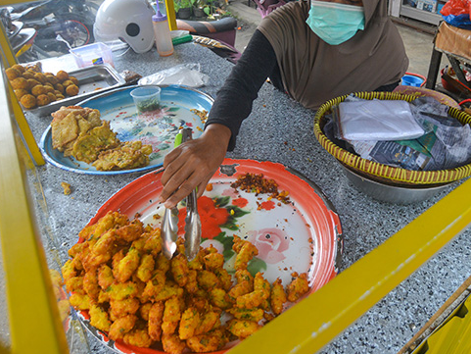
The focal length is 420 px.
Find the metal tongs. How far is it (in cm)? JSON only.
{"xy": [190, 218], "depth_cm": 72.4}
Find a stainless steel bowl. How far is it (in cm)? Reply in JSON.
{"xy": [394, 190], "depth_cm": 78.5}
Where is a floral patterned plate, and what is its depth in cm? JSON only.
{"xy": [138, 125], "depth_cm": 116.4}
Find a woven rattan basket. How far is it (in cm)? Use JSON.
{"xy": [391, 171], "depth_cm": 72.0}
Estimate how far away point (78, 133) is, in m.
1.03
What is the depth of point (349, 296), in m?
0.40
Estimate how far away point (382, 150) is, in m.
0.76
